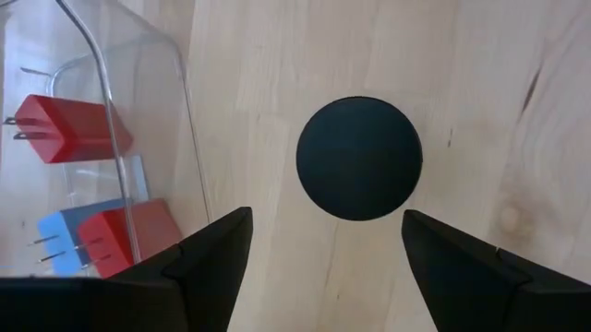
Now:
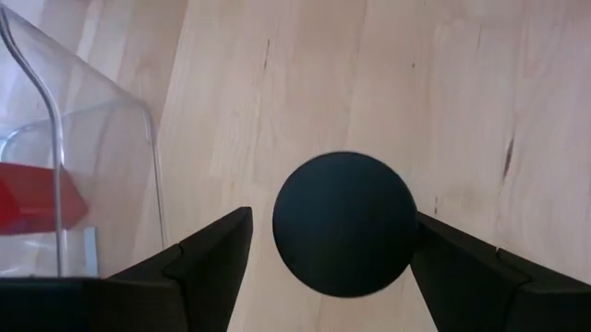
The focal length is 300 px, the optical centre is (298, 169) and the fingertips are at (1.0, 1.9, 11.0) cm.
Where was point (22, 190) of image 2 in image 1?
[79, 123]
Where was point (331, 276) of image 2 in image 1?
[347, 209]
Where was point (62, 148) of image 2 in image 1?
[108, 84]
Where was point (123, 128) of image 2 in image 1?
[154, 63]
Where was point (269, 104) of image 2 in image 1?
[291, 38]
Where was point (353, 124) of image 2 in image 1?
[374, 58]
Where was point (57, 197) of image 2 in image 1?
[112, 130]
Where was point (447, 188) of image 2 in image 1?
[463, 121]
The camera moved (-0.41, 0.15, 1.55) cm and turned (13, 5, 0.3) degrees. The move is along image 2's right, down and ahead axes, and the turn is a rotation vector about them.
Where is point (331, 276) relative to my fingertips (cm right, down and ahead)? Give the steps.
Match in image 1: (347, 209)
Lens distortion: small
With the camera's turn undone = (347, 209) rotated by (-13, -5, -0.3) degrees = (323, 281)
Parallax in x = 323 − 331 = -8 px, too small to triangulate
Depth by eye ≈ 9.3 cm
Right of the camera = (x − centre x) × depth / focal length = (331 − 298) × 9.3 / 300 = 1.0 cm
Down from the camera = (y − centre y) × depth / focal length = (276 − 169) × 9.3 / 300 = 3.3 cm
Offset = (right, down, depth) − fingertips = (1.0, 3.3, 9.3) − (1.0, 1.9, 11.0) = (0.0, 1.4, -1.7) cm
Between the fingers? yes
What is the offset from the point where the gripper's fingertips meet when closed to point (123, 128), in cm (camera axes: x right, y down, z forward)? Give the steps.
Match in image 1: (154, 63)
Lens distortion: small
With the camera's turn undone = (154, 63) rotated by (-13, -5, -0.3) degrees = (129, 133)
Parallax in x = 129 − 123 = 6 px, too small to triangulate
Depth by eye ≈ 23.1 cm
Right of the camera = (x − centre x) × depth / focal length = (123 − 298) × 23.1 / 300 = -13.5 cm
Down from the camera = (y − centre y) × depth / focal length = (128 − 169) × 23.1 / 300 = -3.2 cm
Offset = (right, down, depth) − fingertips = (-13.5, -3.2, 23.1) − (1.0, 1.9, 11.0) = (-14.5, -5.1, 12.1) cm
Between the fingers? no
